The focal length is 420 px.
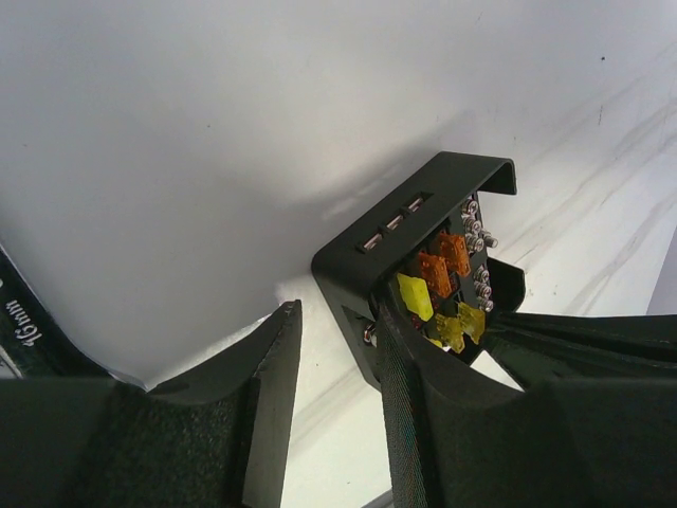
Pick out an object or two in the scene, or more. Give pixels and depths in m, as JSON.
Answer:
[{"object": "box", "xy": [422, 228], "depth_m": 0.142}]

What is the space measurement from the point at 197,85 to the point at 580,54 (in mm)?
220

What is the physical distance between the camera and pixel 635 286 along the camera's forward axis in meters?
0.453

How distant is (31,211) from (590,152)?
1.013 ft

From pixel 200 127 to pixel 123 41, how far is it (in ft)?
0.086

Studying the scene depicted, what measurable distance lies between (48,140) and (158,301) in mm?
50

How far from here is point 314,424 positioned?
0.181 metres

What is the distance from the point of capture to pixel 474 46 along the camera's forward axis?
0.567 feet

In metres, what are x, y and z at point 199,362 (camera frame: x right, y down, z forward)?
(-0.046, 0.035, 0.136)

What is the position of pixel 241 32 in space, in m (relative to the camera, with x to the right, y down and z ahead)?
(-0.027, -0.062, 0.114)

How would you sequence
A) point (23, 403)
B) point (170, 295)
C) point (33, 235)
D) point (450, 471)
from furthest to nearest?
point (170, 295) > point (33, 235) > point (450, 471) > point (23, 403)

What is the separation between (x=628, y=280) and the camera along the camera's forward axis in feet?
1.405

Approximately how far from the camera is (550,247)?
11.11 inches

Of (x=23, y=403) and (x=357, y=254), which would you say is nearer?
(x=23, y=403)

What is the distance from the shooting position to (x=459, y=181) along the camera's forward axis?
0.156 metres

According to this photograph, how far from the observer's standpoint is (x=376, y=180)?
16.1cm

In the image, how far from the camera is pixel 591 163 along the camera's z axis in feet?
0.927

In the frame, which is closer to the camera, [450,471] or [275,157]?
[450,471]
